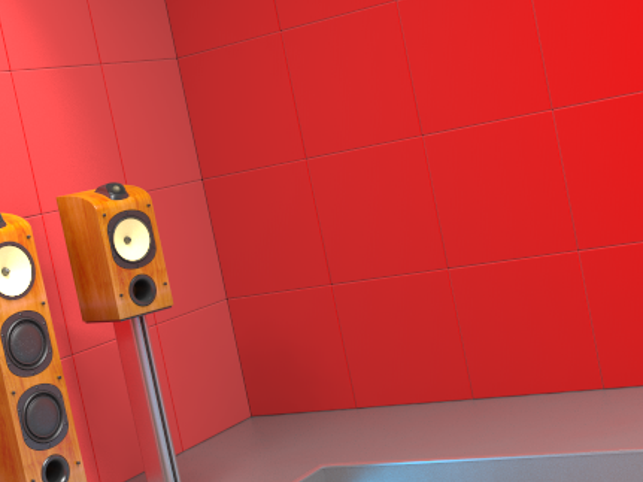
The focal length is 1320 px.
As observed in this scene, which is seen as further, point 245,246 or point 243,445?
point 245,246

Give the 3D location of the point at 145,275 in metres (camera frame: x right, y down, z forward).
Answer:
(-0.55, 0.11, 4.07)

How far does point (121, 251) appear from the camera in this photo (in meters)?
4.04

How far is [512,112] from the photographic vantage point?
15.4ft

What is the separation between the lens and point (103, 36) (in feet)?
16.3

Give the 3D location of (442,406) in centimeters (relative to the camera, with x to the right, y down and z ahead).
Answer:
(45, 62, 494)

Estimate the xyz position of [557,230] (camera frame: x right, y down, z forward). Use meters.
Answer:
(0.83, -0.04, 4.70)

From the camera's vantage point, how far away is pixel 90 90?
484cm

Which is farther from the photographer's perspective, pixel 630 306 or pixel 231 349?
pixel 231 349

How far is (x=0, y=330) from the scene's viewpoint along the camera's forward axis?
3.56m

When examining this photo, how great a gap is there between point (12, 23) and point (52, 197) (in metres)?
0.62

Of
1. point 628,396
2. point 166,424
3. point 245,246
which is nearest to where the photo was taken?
point 166,424

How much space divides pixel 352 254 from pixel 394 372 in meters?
0.48

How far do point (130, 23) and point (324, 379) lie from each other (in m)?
1.59

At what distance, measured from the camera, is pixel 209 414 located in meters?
5.21

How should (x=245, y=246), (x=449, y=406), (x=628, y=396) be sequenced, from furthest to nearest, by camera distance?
(x=245, y=246)
(x=449, y=406)
(x=628, y=396)

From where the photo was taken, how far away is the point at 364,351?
16.9ft

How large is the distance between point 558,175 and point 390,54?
2.53 feet

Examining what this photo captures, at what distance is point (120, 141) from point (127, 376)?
1132 millimetres

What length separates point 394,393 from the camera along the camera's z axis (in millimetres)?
5115

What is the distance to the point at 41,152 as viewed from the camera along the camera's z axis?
15.0ft

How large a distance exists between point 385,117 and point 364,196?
313mm

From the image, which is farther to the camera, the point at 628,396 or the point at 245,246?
the point at 245,246
